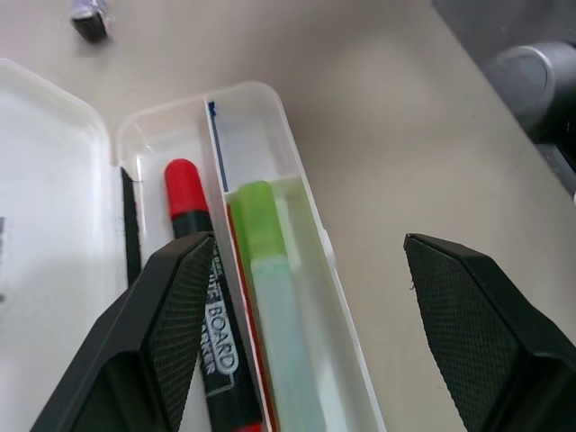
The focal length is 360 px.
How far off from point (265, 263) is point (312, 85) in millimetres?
113

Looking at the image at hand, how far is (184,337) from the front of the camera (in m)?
0.076

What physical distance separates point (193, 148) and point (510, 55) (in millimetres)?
345

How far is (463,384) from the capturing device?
7.3 cm

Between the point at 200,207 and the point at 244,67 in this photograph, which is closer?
the point at 200,207

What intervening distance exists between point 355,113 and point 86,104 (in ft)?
0.504

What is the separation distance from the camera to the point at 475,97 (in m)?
0.184

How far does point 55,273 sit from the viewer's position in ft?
0.424

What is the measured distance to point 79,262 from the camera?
140 mm

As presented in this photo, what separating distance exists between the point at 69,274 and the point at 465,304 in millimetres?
135

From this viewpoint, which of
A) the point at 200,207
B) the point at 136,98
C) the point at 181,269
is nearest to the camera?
the point at 181,269

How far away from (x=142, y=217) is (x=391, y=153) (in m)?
0.125

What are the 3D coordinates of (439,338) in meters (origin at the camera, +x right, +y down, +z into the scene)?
(0.036, 0.029, 0.083)

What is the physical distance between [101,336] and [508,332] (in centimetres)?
7.1

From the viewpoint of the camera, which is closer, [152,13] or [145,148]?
[145,148]

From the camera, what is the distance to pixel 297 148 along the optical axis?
181 mm

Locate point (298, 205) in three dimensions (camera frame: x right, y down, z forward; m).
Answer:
(0.005, -0.005, 0.161)

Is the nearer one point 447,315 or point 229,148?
point 447,315

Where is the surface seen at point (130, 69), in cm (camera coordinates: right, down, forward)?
(-9.6, -9.2, 21.7)

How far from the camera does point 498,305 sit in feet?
0.211

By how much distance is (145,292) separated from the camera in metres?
0.067

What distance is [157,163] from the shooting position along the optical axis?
182 millimetres

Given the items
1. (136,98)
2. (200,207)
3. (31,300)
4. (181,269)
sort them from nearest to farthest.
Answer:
(181,269), (31,300), (200,207), (136,98)
